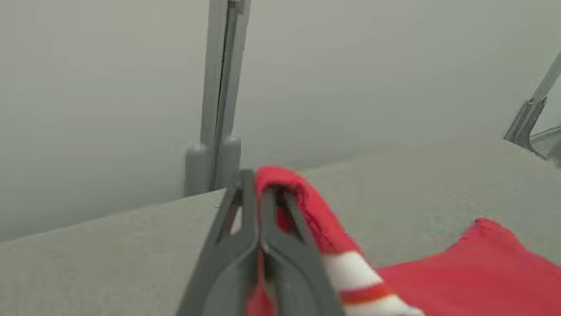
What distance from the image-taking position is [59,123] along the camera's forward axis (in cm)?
52.2

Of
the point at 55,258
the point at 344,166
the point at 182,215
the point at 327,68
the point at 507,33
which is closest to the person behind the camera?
the point at 55,258

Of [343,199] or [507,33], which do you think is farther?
[507,33]

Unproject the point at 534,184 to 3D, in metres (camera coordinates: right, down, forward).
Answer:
(0.343, 0.036, 0.540)

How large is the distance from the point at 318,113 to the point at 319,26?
178 millimetres

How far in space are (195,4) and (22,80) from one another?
23.8 centimetres

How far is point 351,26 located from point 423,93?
0.298 m

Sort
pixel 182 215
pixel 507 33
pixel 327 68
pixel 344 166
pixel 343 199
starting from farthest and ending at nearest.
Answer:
pixel 507 33, pixel 327 68, pixel 344 166, pixel 343 199, pixel 182 215

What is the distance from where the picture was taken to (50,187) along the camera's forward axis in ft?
1.871

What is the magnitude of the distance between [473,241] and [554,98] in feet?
3.172

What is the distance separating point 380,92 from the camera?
828mm

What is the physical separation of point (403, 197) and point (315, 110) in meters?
0.347

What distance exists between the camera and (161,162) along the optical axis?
653 millimetres

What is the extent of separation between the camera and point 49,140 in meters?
0.528

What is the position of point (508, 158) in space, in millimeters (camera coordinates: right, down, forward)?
(339, 1, 596)

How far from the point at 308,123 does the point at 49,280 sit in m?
0.567

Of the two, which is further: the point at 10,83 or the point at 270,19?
the point at 270,19

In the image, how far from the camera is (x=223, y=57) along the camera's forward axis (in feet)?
1.992

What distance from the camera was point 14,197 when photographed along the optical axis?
0.549 metres

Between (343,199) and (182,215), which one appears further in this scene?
(343,199)

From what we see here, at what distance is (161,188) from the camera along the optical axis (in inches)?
26.98

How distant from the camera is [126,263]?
325 millimetres

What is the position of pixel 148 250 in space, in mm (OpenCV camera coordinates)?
(-114, 80, 340)
